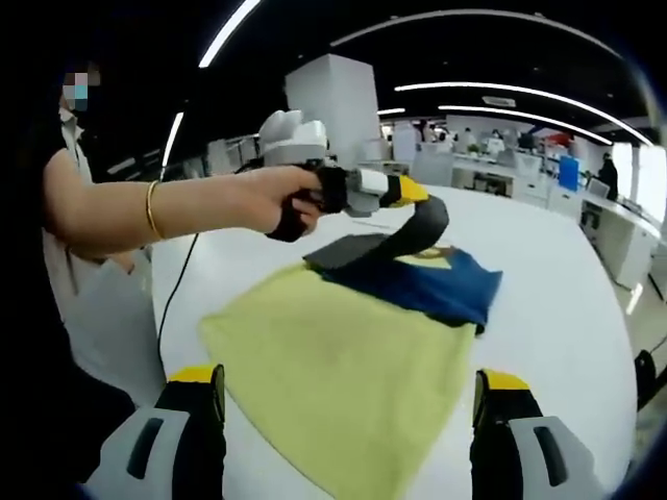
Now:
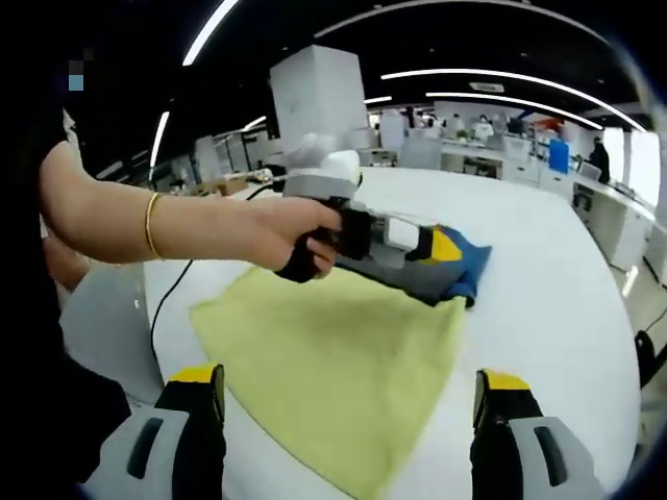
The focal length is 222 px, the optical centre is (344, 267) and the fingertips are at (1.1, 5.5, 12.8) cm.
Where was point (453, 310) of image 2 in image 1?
[463, 337]
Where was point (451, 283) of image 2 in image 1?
[462, 309]
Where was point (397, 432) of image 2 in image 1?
[403, 451]
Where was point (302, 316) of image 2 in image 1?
[310, 331]
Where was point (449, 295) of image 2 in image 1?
[460, 321]
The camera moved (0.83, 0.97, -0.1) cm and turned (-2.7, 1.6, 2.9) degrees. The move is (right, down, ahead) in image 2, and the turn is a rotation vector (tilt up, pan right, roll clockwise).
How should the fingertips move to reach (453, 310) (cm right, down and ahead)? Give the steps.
Same point in image 1: (463, 337)
Lens distortion: too large to triangulate
Estimated depth: about 23.4 cm
Right of the camera: about 12.7 cm
Down from the camera: about 5.1 cm
Offset = (right, down, depth) - fingertips = (12.7, 5.1, 23.4) - (1.1, 5.5, 12.8) = (11.6, -0.4, 10.6) cm
Is that point where the fingertips would close? no
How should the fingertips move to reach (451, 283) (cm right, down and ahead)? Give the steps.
Same point in image 1: (462, 309)
Lens distortion: too large to triangulate
Estimated depth: about 26.6 cm
Right of the camera: about 14.0 cm
Down from the camera: about 2.1 cm
Offset = (right, down, depth) - fingertips = (14.0, 2.1, 26.6) - (1.1, 5.5, 12.8) = (12.9, -3.4, 13.8) cm
Is that point where the fingertips would close? no
